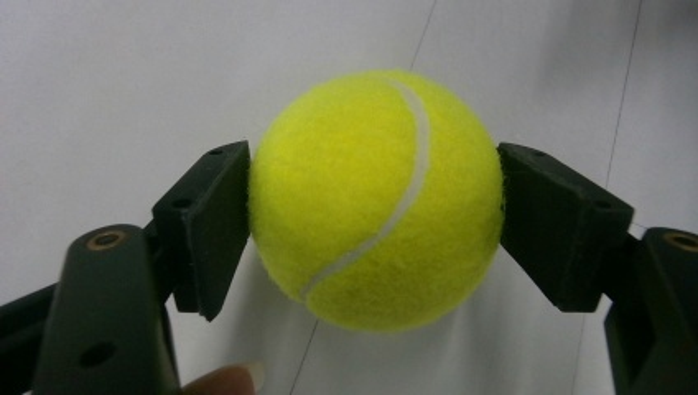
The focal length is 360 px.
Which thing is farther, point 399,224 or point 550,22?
point 550,22

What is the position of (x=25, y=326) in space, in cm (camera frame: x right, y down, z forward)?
(-5.8, 2.3, 6.3)

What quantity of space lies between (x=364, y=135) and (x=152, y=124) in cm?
9.6

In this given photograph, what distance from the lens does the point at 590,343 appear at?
0.130 m

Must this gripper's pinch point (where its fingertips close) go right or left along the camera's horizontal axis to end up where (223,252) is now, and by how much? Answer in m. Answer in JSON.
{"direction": "left", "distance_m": 0.034}

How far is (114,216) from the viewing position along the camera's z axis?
120mm

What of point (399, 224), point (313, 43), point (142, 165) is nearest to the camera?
point (399, 224)

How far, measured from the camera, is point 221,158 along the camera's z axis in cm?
9.0

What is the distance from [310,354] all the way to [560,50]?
16.8 cm

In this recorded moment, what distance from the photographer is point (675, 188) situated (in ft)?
0.494

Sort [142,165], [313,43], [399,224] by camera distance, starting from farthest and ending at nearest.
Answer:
[313,43]
[142,165]
[399,224]

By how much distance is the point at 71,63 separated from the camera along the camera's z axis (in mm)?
131

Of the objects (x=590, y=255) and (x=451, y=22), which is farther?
(x=451, y=22)

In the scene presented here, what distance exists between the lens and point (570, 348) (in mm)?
128

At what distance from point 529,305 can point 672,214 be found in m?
0.077

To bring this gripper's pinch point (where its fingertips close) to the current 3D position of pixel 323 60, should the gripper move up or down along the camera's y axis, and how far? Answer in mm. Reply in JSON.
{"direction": "up", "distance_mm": 51}

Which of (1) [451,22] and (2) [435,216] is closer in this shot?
(2) [435,216]

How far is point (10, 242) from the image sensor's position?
0.372ft

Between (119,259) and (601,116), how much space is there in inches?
7.24

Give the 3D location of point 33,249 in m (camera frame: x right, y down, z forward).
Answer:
(-0.101, 0.017, 0.114)

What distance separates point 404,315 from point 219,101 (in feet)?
0.344

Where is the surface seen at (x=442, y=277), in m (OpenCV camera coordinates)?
(0.019, 0.016, 0.074)

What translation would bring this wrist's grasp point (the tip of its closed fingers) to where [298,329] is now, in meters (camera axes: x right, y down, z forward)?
(-0.021, 0.049, 0.011)

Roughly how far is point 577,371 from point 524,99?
0.108 metres

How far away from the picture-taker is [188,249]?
7.0 centimetres

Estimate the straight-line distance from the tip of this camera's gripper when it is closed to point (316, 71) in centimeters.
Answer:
6.1

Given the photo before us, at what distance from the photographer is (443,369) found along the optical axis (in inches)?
4.77
